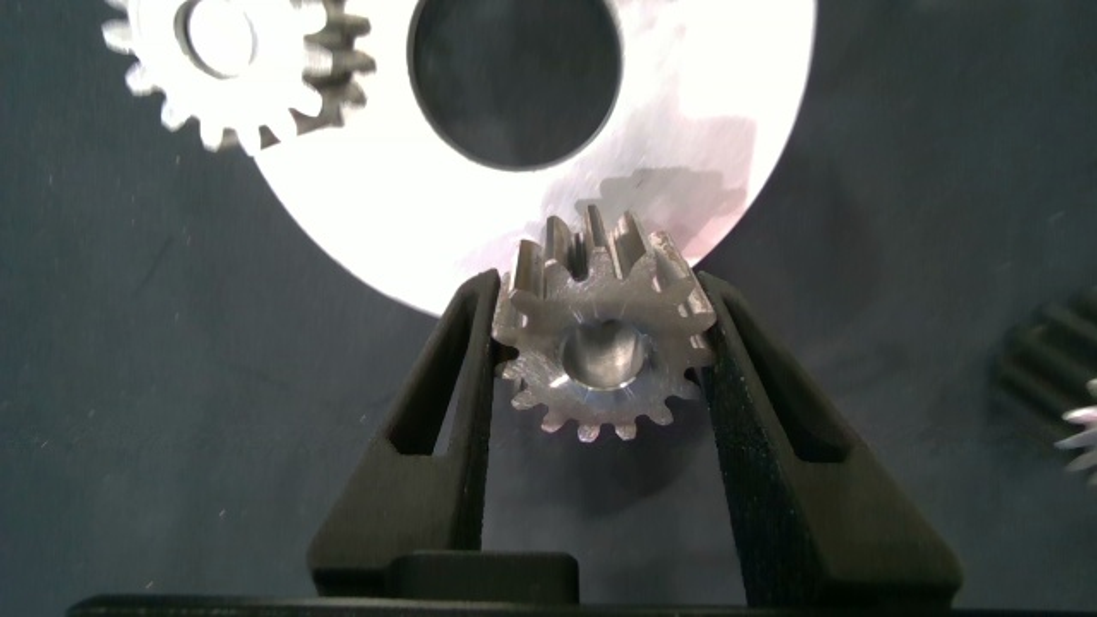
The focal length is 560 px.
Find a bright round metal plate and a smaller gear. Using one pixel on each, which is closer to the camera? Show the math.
Bright round metal plate: pixel (688, 155), depth ≈ 14.1 cm
Smaller gear: pixel (599, 350), depth ≈ 10.9 cm
Compare the depths: 10.9 < 14.1
Closer to the camera: smaller gear
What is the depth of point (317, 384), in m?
0.174
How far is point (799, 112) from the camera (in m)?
0.141
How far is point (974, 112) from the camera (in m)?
0.142
